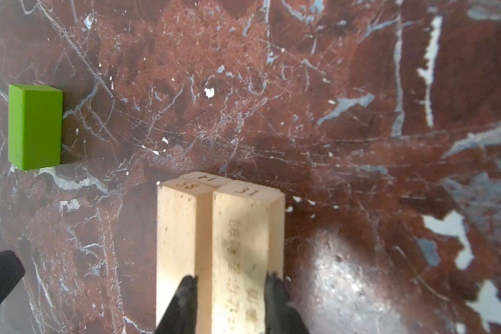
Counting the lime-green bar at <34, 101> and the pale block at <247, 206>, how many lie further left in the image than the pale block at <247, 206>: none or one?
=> One.
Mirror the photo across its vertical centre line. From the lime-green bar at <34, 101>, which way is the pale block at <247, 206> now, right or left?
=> Left.
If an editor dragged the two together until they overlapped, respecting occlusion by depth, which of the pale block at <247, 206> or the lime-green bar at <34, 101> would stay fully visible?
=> The pale block.
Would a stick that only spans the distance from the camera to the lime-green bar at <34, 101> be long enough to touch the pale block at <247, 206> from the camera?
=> Yes.
